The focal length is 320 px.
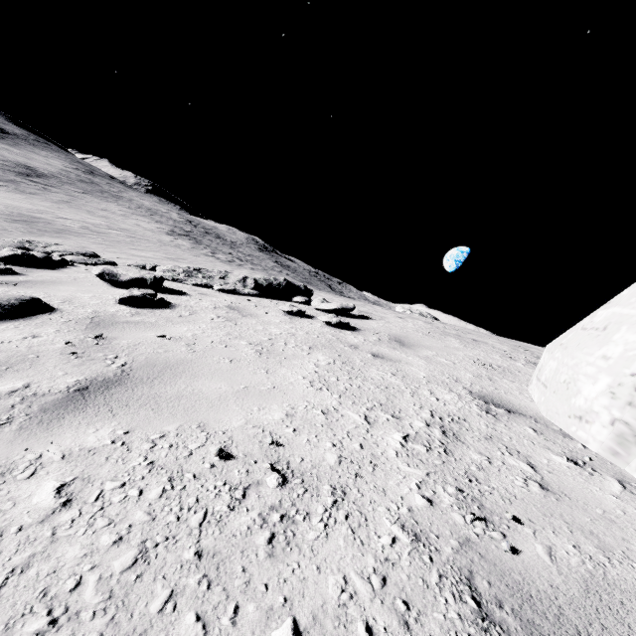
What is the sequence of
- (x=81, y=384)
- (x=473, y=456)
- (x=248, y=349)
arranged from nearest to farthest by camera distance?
(x=473, y=456) < (x=81, y=384) < (x=248, y=349)

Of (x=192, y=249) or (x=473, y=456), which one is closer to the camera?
(x=473, y=456)

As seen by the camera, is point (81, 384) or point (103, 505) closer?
point (103, 505)

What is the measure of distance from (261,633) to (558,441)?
95.2 inches

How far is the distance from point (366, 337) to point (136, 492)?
4052 millimetres

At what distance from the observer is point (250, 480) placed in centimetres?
149

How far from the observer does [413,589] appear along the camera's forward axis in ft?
3.58

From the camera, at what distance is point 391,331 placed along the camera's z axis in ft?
20.1

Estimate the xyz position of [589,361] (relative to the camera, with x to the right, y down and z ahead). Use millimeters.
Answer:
(2157, 343, 2523)

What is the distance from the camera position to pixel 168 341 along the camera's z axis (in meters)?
3.26

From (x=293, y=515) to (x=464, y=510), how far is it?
82 cm

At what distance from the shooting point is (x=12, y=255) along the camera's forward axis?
610cm

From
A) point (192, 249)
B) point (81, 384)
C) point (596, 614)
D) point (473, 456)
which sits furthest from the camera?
point (192, 249)

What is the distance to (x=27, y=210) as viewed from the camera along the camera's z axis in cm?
2006

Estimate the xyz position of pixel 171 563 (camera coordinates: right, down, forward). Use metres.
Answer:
(-0.49, 0.82, 1.06)

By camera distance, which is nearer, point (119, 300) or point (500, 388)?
point (500, 388)

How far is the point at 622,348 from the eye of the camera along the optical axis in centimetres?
235

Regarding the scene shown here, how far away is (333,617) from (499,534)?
86 cm

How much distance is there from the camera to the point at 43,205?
24609 mm

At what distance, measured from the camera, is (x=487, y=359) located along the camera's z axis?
5090 mm

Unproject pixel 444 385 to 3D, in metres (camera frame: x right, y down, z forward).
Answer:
(1.29, 0.68, 3.24)

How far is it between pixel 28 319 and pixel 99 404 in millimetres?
2163

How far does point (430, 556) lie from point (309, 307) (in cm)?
644
